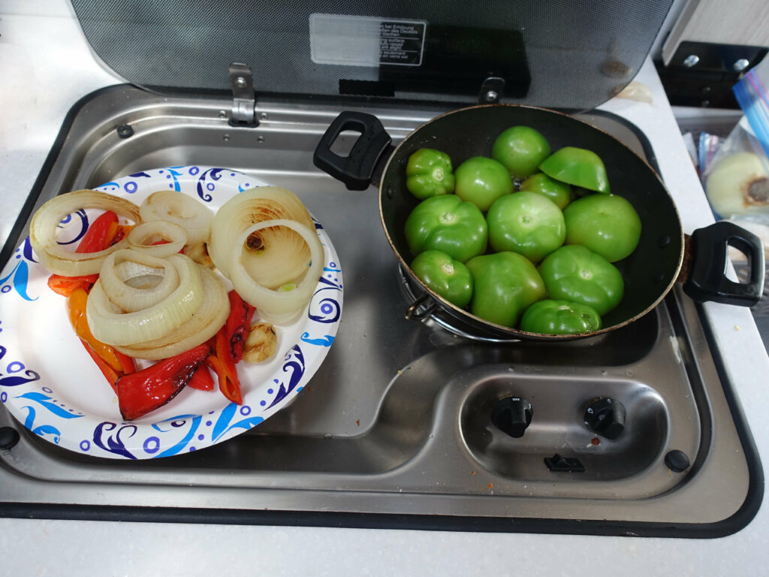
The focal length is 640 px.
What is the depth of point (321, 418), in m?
0.526
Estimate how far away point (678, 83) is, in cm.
71.4
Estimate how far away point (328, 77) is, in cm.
60.6
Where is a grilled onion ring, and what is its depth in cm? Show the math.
Pixel: (149, 317)
Edges: (91, 330), (202, 288)
Size in the image = √((202 - 91)² + (330 - 288)²) = 119 px
Real size ≈ 8.2 cm
Distance = focal length · real size / size in the image = 640 · 8.2 / 119 = 44.1 cm
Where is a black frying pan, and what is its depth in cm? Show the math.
Pixel: (559, 132)
Edges: (323, 135), (763, 274)
Size in the image = √((763 - 323)² + (274 - 135)²) = 461 px
Real size ≈ 39.1 cm
Distance = focal length · real size / size in the image = 640 · 39.1 / 461 = 54.3 cm
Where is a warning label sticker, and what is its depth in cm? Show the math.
Pixel: (365, 40)
Edges: (310, 37), (423, 43)
Size in the image = √((423 - 310)² + (43 - 37)²) = 113 px
Real size ≈ 10.2 cm
Distance = focal length · real size / size in the image = 640 · 10.2 / 113 = 57.8 cm
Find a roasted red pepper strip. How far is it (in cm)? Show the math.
Pixel: (231, 347)
Edges: (225, 396), (237, 294)
Size in the image = √((237 - 225)² + (396 - 294)²) = 103 px
Real size ≈ 7.7 cm
Distance = focal length · real size / size in the image = 640 · 7.7 / 103 = 47.8 cm
